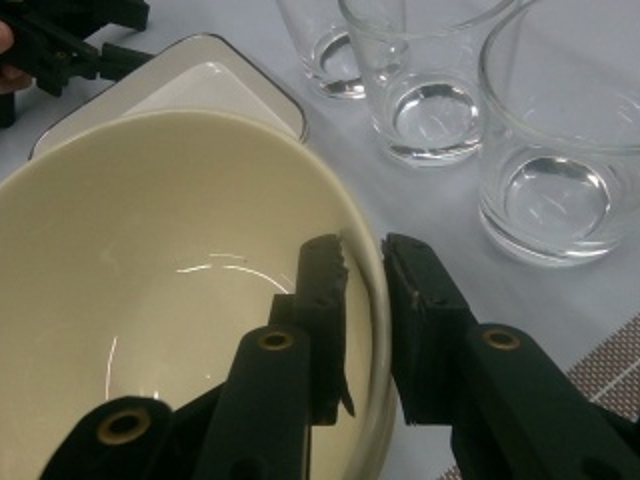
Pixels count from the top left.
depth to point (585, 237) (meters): 0.167
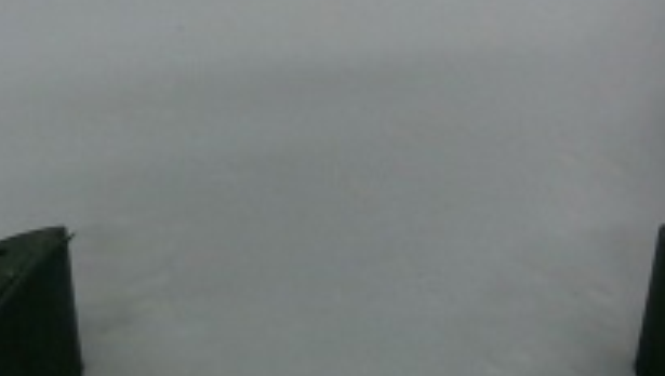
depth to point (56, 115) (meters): 0.123
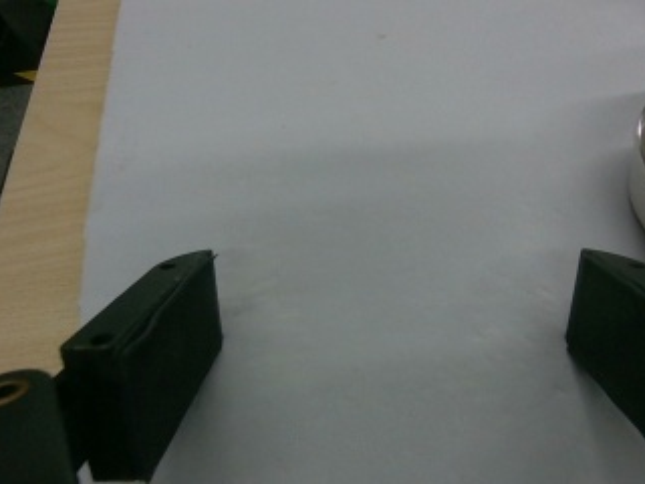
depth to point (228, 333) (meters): 0.106
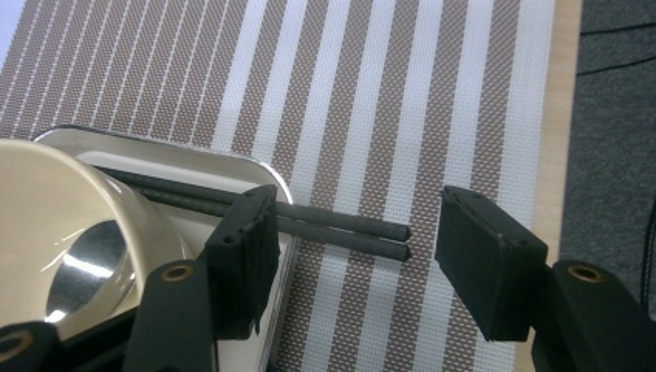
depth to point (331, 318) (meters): 0.146
